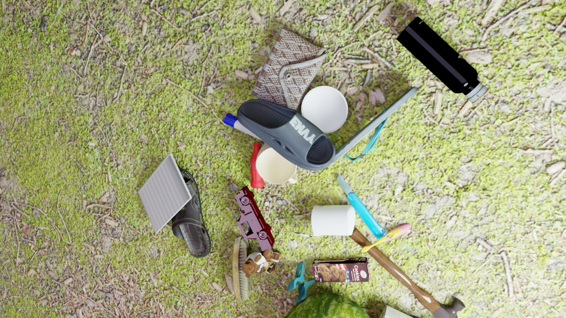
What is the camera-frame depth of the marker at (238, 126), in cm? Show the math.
Opposite edges: (223, 120), (260, 139)
Real span across the line of sight ≈ 10.7 cm
Apparent span = √((260 − 223)² + (139 − 120)²) = 42 px
Focal length ≈ 410 px
Depth = focal length × real span / apparent span = 410 × 10.7 / 42 = 104.5 cm
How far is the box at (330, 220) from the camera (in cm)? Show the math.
Opposite edges: (310, 220), (355, 220)
Real span across the line of sight ≈ 11.1 cm
Apparent span = 355 − 310 = 45 px
Depth = focal length × real span / apparent span = 410 × 11.1 / 45 = 101.1 cm
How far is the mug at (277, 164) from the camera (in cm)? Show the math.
Opposite edges: (257, 155), (295, 183)
Real span across the line of sight ≈ 11.6 cm
Apparent span = √((295 − 257)² + (183 − 155)²) = 47 px
Depth = focal length × real span / apparent span = 410 × 11.6 / 47 = 101.2 cm
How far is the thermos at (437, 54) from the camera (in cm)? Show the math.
Opposite edges: (406, 27), (481, 96)
Real span across the line of sight ≈ 21.3 cm
Apparent span = √((481 − 406)² + (96 − 27)²) = 102 px
Depth = focal length × real span / apparent span = 410 × 21.3 / 102 = 85.6 cm
